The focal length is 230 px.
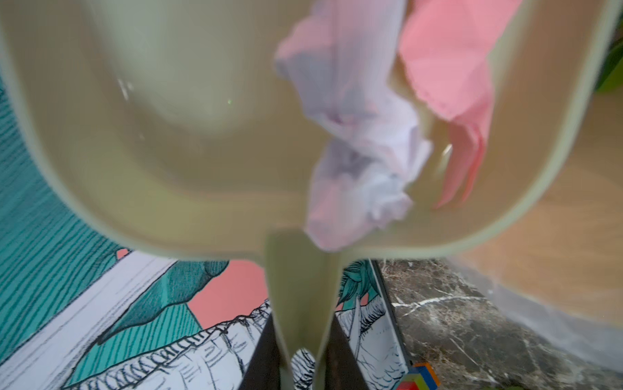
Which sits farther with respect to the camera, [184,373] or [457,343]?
[457,343]

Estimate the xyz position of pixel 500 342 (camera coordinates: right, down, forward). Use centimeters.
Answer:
(25.5, 18.6, 32.3)

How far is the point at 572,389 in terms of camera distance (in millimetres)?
278

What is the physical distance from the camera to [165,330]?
282 millimetres

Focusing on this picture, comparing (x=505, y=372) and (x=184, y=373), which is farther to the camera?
(x=505, y=372)

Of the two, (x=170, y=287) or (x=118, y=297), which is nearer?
(x=118, y=297)

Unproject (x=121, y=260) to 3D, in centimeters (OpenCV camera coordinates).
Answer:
(-23.3, 7.5, 27.4)

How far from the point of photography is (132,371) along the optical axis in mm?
256

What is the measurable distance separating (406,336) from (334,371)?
45.0 centimetres

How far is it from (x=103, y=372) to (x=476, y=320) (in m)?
0.470

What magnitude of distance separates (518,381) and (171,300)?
1.527 ft

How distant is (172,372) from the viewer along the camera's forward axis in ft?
0.907

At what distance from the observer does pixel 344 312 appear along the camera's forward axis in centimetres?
45.2

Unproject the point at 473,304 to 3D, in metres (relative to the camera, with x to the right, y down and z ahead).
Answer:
(0.230, 0.146, 0.340)

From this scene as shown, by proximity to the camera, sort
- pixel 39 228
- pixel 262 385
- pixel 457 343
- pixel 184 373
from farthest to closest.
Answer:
1. pixel 457 343
2. pixel 184 373
3. pixel 39 228
4. pixel 262 385

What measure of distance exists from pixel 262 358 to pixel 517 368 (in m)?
0.408

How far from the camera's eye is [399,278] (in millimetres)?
424

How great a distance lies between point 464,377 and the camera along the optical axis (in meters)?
0.369

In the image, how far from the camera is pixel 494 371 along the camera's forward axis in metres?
0.335

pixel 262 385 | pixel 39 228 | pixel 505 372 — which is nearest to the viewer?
pixel 262 385

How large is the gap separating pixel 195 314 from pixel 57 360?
0.129 m

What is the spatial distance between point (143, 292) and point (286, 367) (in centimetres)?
29.7

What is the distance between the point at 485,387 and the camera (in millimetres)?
349
